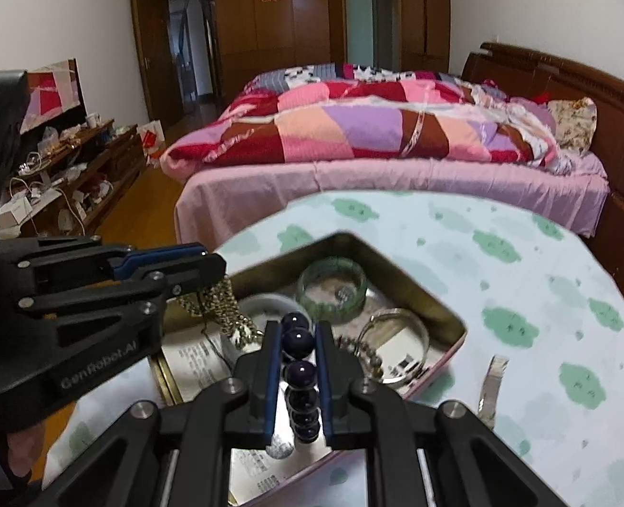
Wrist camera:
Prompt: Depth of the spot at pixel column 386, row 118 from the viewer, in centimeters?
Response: around 86 cm

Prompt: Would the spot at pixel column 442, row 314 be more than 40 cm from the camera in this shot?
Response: nope

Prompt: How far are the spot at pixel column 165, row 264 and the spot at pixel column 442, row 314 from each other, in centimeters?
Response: around 19 cm

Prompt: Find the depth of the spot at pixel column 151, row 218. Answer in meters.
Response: around 1.53 m

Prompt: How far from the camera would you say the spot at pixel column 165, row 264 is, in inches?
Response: around 5 in

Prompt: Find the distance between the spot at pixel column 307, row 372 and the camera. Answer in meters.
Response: around 0.10 m

